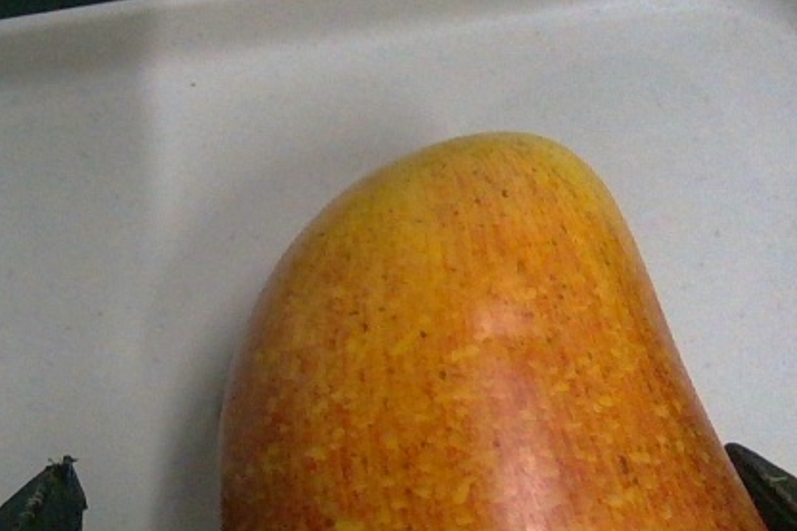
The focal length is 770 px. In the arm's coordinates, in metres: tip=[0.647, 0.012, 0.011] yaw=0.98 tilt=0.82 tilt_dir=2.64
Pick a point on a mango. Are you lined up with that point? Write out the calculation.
Mango: pixel (497, 480)
Spot straight below the gripper: (391, 494)
Offset right in the image: about 0.010 m
Offset up in the image: about -0.001 m
Image right, in the arm's axes = (cos(yaw), sin(yaw)) = (cos(0.98), sin(0.98)) = (0.557, 0.830)
Image up, in the arm's axes = (-sin(yaw), cos(yaw)) = (-0.830, 0.557)
Move = offset right * image right + offset up * image up = 0.010 * (0.557, 0.830) + (-0.001) * (-0.830, 0.557) = (0.006, 0.008) m
Target = tip + move = (0.647, 0.012) + (0.006, 0.008) = (0.653, 0.020) m
Distance to move = sqrt(0.006^2 + 0.008^2) = 0.010 m
Lined up (within 0.02 m)? 0.010 < 0.02, so yes
